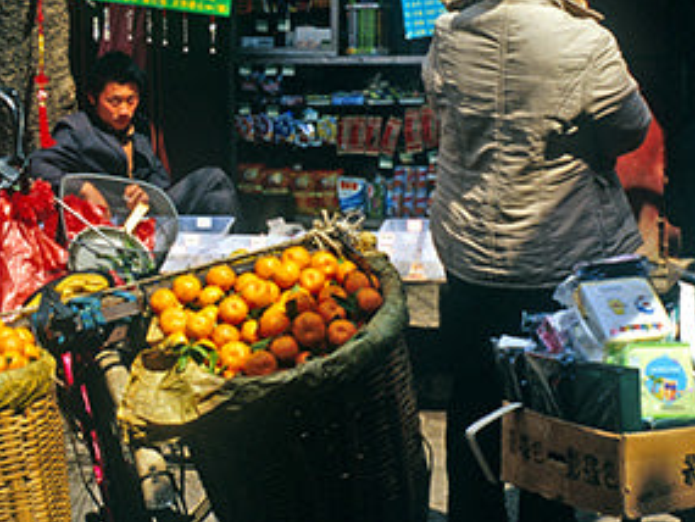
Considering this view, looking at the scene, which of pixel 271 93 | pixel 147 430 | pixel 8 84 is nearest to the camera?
pixel 147 430

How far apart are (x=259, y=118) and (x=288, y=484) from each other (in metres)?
6.67

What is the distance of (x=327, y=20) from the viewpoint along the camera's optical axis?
10325 mm

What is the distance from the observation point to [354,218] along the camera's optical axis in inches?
211

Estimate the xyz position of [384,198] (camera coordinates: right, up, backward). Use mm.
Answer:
(249, 425, -10440)

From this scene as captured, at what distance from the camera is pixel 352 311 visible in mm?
4436

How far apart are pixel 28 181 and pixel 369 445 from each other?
4004mm

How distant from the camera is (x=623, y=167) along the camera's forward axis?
937 cm

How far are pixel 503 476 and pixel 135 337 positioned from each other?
49.1 inches

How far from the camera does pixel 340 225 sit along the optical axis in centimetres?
479

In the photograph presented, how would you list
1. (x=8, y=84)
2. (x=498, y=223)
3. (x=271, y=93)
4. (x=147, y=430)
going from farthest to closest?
(x=271, y=93) → (x=8, y=84) → (x=498, y=223) → (x=147, y=430)

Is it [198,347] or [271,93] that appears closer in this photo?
[198,347]

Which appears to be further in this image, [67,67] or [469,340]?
[67,67]

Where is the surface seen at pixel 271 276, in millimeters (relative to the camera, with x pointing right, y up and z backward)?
(-225, -47, -4514)

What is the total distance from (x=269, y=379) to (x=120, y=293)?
0.58 m

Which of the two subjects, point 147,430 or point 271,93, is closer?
point 147,430

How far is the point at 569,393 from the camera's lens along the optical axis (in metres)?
4.52

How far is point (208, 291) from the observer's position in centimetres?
443

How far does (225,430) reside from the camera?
3932 millimetres

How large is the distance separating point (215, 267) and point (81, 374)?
0.61 m

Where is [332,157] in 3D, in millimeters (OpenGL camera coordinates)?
(-105, 733, -10773)

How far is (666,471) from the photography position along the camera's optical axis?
4280 mm

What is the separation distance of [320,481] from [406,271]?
3462 millimetres
